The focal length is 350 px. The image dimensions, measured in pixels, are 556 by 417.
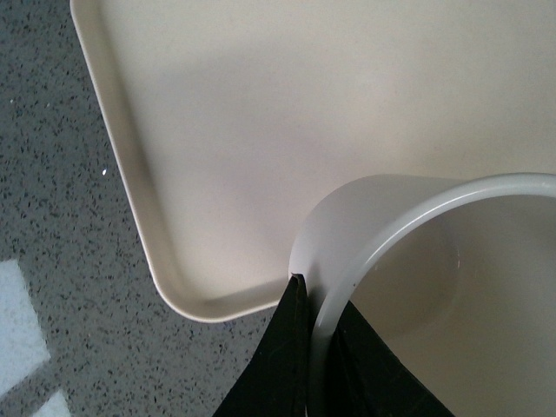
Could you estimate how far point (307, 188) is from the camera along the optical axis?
0.680 feet

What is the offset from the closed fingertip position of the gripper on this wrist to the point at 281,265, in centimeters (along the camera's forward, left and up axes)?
(10.4, 0.6, -0.9)

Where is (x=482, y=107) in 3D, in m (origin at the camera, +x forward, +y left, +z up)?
(0.214, -0.128, 0.066)

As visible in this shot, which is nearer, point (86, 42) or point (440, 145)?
point (86, 42)

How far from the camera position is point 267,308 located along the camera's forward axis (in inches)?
8.11

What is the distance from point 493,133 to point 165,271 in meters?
0.216

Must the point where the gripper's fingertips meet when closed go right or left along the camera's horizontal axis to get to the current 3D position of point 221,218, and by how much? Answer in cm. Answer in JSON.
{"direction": "left", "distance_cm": 4.1}

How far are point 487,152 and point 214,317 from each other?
19.3cm

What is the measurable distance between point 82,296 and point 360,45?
222 mm

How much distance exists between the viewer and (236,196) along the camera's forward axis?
20.5 centimetres

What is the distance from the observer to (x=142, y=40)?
0.669 ft

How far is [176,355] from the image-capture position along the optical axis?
202mm

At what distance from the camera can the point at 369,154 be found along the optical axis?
0.208 metres

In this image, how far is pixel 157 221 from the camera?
200 millimetres

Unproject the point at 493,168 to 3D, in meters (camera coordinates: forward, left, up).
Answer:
(0.214, -0.134, 0.028)

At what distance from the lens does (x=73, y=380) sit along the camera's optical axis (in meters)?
0.198

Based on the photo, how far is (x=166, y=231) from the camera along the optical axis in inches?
7.94

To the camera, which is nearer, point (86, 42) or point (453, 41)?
point (86, 42)

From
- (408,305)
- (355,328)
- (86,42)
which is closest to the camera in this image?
(355,328)

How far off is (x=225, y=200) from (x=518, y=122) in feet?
0.621

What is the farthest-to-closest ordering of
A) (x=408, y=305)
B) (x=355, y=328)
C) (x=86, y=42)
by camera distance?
(x=86, y=42) > (x=408, y=305) > (x=355, y=328)

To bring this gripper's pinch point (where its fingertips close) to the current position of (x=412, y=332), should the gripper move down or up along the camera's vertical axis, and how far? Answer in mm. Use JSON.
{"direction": "down", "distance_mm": 34}

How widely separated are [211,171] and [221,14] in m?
0.095

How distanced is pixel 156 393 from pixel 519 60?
0.302 m

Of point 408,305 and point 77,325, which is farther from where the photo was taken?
point 77,325

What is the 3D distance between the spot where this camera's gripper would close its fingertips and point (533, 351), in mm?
87

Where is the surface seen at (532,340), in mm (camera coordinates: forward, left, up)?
(122, -91, -45)
